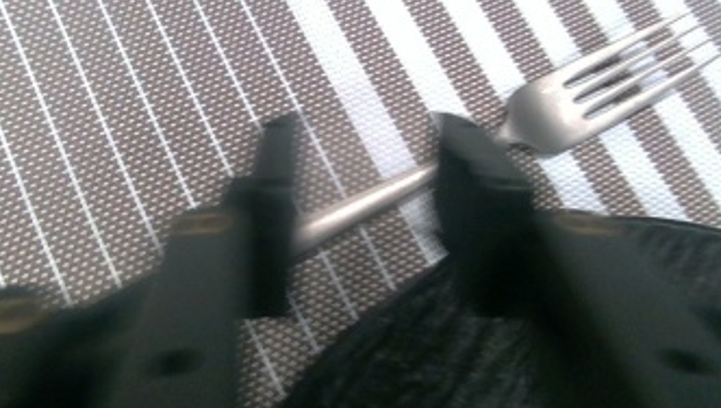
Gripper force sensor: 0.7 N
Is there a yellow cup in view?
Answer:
No, there is no yellow cup in view.
How much deeper does point (620,172) sit in the image than point (42,109) in mm?
Answer:
24
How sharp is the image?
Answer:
Somewhat soft, with blurry gripper fingers.
Does the gap between the lens and the fork at (528,109) exceed 69 millimetres? Return a boolean.
Answer:
true
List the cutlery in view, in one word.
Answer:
Fork
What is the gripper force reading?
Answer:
The gripper force reading is 0.7 N.
